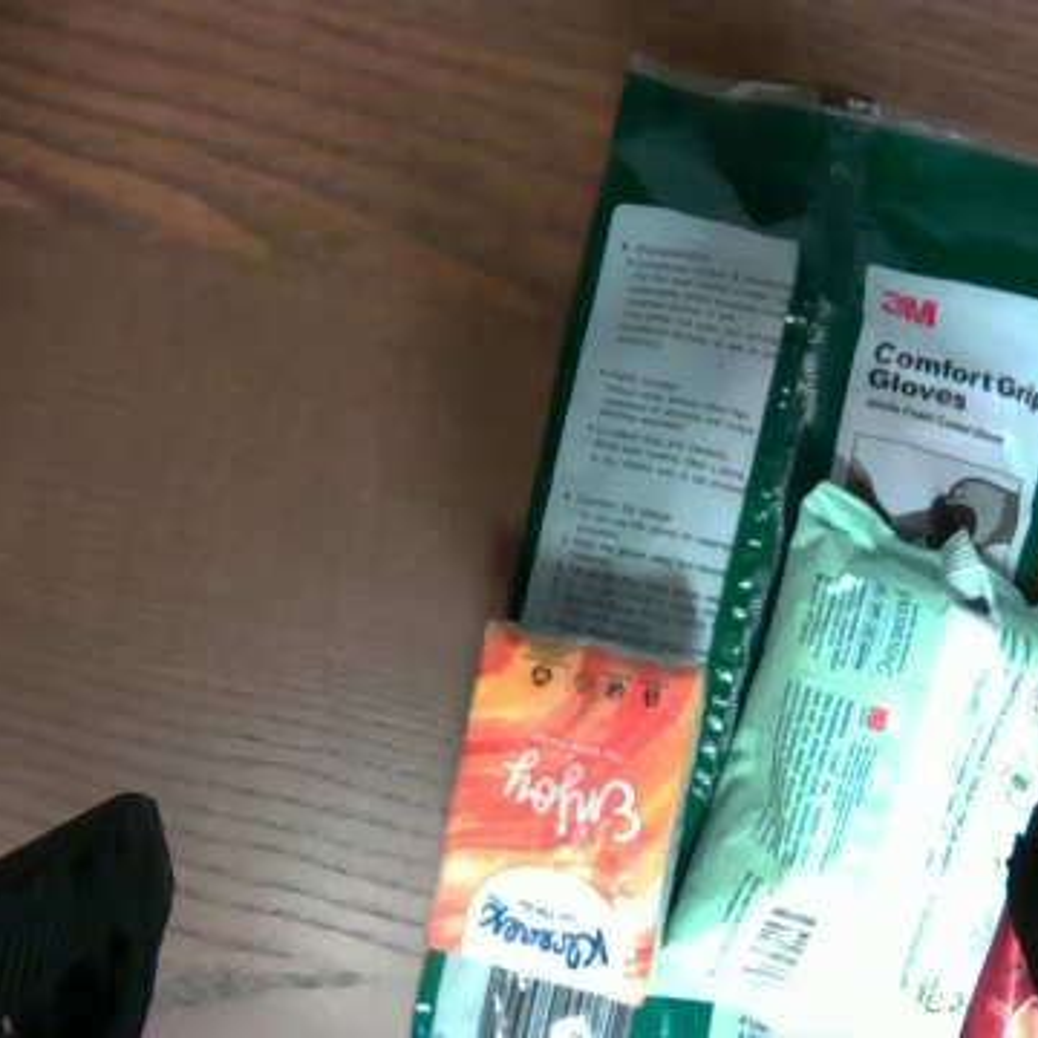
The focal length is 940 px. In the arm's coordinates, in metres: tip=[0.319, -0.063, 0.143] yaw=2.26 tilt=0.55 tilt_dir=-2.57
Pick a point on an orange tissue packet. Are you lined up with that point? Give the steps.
Orange tissue packet: pixel (586, 707)
Where the gripper would land: (542, 721)
Error right in the image ≈ 0.010 m
Error up in the image ≈ 0.002 m
Image right, in the arm's axes = (cos(yaw), sin(yaw)) = (cos(2.26), sin(2.26)) = (-0.636, 0.772)
Image up, in the arm's axes = (-sin(yaw), cos(yaw)) = (-0.772, -0.636)
Move = error right × image right + error up × image up = 0.010 × (-0.636, 0.772) + 0.002 × (-0.772, -0.636) = (-0.008, 0.006) m
Goal = tip + move = (0.319, -0.063) + (-0.008, 0.006) = (0.311, -0.057) m
Distance to move = √((-0.008)² + 0.006²) = 0.010 m
Lined up (within 0.02 m)? 0.010 < 0.02, so yes
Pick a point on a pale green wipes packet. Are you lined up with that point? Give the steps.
Pale green wipes packet: pixel (918, 676)
Where the gripper would land: (542, 721)
Error right in the image ≈ 0.084 m
Error up in the image ≈ 0.010 m
Image right, in the arm's axes = (cos(yaw), sin(yaw)) = (cos(2.26), sin(2.26)) = (-0.636, 0.772)
Image up, in the arm's axes = (-sin(yaw), cos(yaw)) = (-0.772, -0.636)
Move = error right × image right + error up × image up = 0.084 × (-0.636, 0.772) + 0.010 × (-0.772, -0.636) = (-0.061, 0.058) m
Goal = tip + move = (0.319, -0.063) + (-0.061, 0.058) = (0.258, -0.005) m
Distance to move = √((-0.061)² + 0.058²) = 0.084 m
Lined up (within 0.02 m)? 0.084 ≥ 0.02, so no
